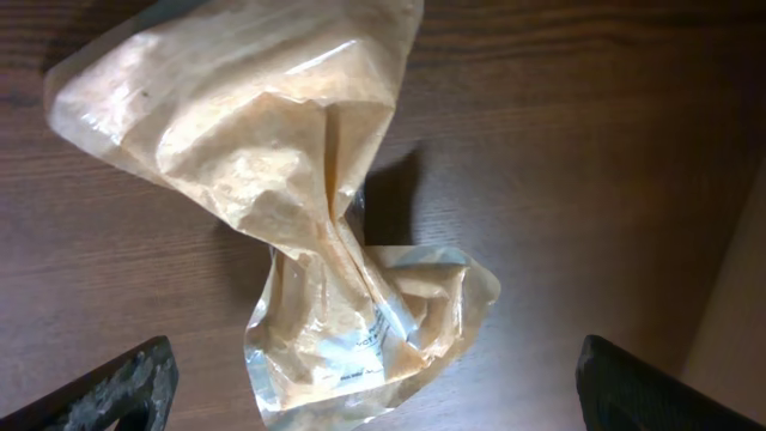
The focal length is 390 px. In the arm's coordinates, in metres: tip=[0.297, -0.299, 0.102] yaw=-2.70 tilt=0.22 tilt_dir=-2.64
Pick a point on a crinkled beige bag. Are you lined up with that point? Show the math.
Crinkled beige bag: pixel (228, 96)
Spot straight below the gripper: (347, 245)
Error right in the picture ~ -0.038 m
Error up in the picture ~ 0.053 m
Picture right, in the arm's axes = (cos(yaw), sin(yaw)) = (cos(-2.70), sin(-2.70)) = (-0.904, -0.427)
Picture up, in the arm's axes = (-sin(yaw), cos(yaw)) = (0.427, -0.904)
Move = error right * picture right + error up * picture up = -0.038 * (-0.904, -0.427) + 0.053 * (0.427, -0.904) = (0.057, -0.032) m
Goal = tip + move = (0.297, -0.299) + (0.057, -0.032) = (0.354, -0.331) m
Length of the move = sqrt(0.057**2 + (-0.032)**2) = 0.065 m
Lined up (within 0.02 m)? 0.065 >= 0.02, so no
